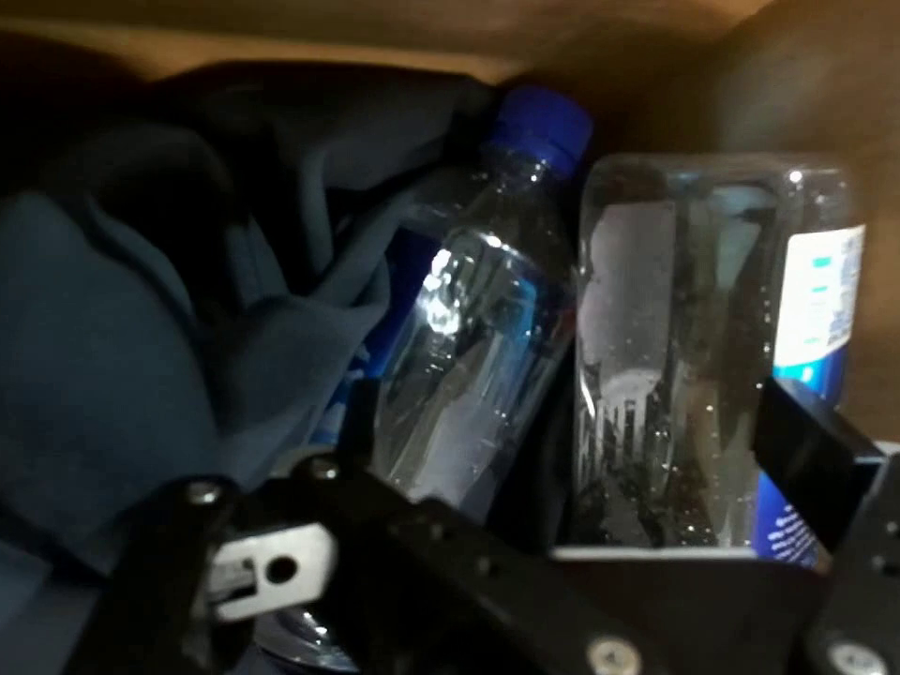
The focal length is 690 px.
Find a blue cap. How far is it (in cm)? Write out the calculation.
Position in the image: (545, 125)
Edge pixels: (500, 107), (585, 147)
Size in the image = √((585 − 500)² + (147 − 107)²) = 94 px
Physical size ≈ 2.8 cm
Depth = focal length × physical size / size in the image = 690 × 2.8 / 94 = 20.6 cm
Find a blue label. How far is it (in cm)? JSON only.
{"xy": [412, 251], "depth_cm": 18.0}
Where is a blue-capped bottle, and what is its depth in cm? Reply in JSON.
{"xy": [720, 232], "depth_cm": 15.3}
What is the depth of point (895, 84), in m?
0.168
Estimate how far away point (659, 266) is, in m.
0.162
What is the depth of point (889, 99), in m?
0.170
